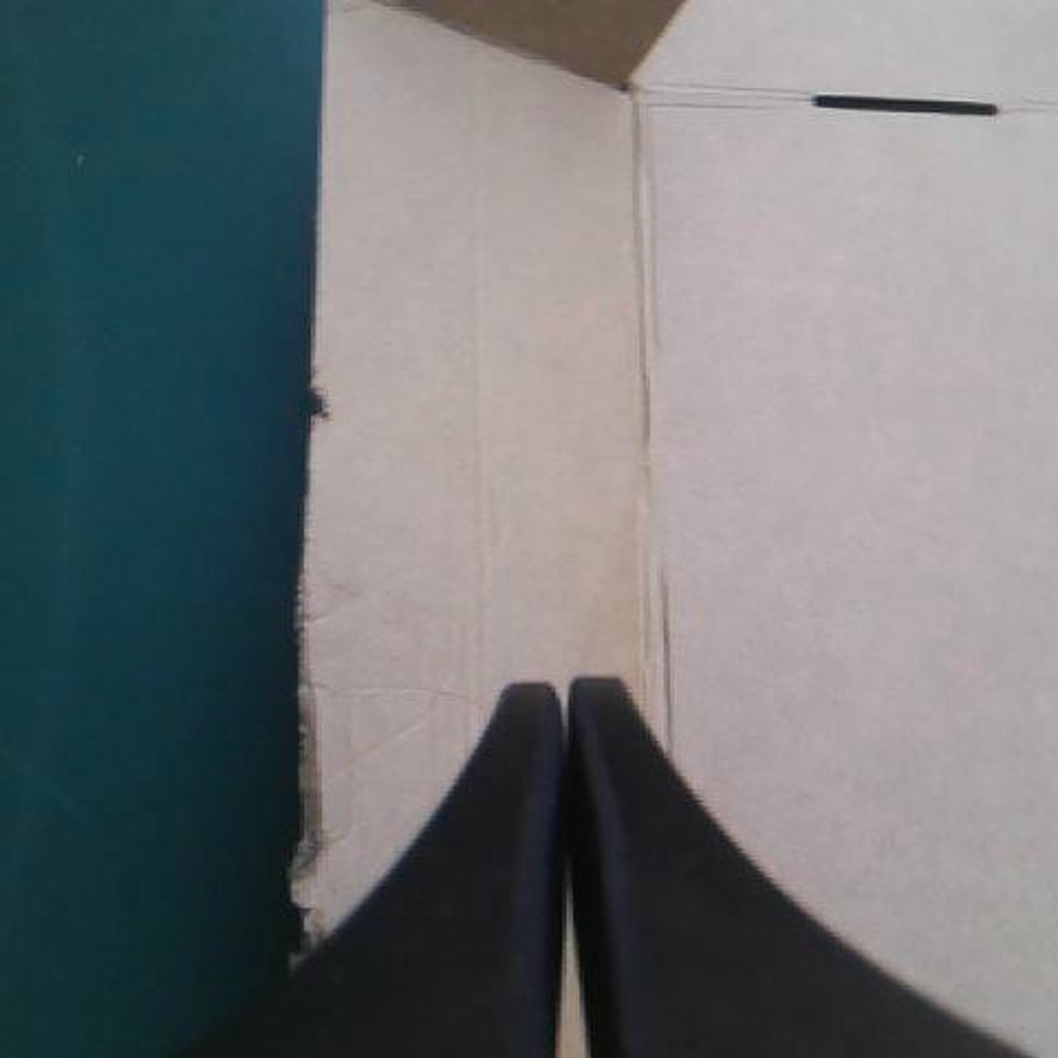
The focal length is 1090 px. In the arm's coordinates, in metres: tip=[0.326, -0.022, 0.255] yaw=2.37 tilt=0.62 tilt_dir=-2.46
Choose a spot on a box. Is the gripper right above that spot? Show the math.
Box: pixel (915, 554)
Where the gripper would land: (508, 761)
Offset right in the picture: about 0.115 m
Offset up in the picture: about 0.054 m
Picture right, in the arm's axes = (cos(yaw), sin(yaw)) = (cos(2.37), sin(2.37)) = (-0.717, 0.697)
Picture up, in the arm's axes = (-sin(yaw), cos(yaw)) = (-0.697, -0.717)
Move = offset right * picture right + offset up * picture up = 0.115 * (-0.717, 0.697) + 0.054 * (-0.697, -0.717) = (-0.120, 0.041) m
Goal = tip + move = (0.326, -0.022) + (-0.120, 0.041) = (0.206, 0.019) m
Distance to move = sqrt((-0.120)^2 + 0.041^2) = 0.127 m
Lined up (within 0.02 m)? 0.127 >= 0.02, so no
